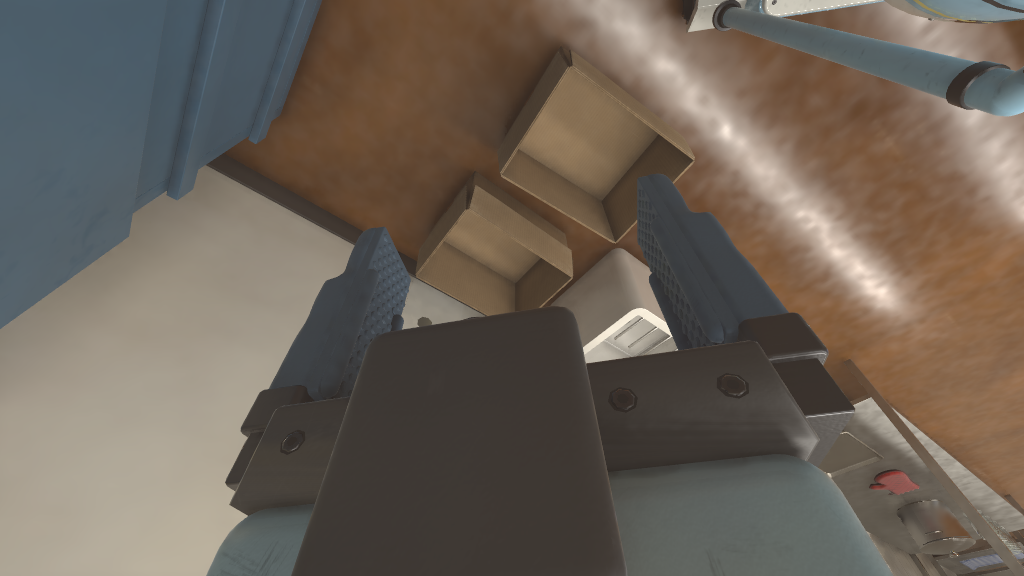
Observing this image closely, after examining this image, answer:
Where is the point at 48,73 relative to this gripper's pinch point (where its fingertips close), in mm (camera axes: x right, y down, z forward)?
(-428, -176, 210)

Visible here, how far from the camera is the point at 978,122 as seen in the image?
110.7cm

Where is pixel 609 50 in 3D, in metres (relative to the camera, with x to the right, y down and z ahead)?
(0.246, -0.600, 1.006)

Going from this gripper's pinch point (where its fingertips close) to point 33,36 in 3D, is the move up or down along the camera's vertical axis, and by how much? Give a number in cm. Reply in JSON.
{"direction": "up", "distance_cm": 19.1}

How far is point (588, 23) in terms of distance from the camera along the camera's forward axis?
3.182 ft

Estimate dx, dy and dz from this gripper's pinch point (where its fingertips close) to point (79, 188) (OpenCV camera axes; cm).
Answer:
(-53.1, -10.0, 33.1)

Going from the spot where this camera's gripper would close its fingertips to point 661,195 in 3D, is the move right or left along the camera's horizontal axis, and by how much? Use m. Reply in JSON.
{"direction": "right", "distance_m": 0.048}

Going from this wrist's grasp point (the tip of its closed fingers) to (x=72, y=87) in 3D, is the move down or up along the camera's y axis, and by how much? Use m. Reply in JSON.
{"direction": "up", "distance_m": 0.179}

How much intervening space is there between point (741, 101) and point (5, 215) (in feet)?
4.570

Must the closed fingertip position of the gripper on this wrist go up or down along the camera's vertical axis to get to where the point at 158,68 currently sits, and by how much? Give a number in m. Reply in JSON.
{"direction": "up", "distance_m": 0.280}

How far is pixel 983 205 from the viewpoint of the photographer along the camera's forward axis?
49.93 inches

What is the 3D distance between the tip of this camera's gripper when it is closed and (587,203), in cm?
106.7

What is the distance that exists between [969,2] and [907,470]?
2.471 m

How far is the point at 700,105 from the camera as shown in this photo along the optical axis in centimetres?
108.7

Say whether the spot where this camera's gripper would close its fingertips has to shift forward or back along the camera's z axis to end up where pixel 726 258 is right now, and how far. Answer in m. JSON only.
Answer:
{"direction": "back", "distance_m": 0.056}

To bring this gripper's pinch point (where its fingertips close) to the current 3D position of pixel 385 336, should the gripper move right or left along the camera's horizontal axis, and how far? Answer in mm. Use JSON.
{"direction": "left", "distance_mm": 19}

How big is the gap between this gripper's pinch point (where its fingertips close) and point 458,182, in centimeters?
113.6

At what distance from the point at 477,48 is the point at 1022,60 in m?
1.383

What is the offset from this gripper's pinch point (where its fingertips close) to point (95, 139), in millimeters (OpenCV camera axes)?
(-490, -153, 311)

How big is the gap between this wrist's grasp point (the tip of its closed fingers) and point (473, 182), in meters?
1.038
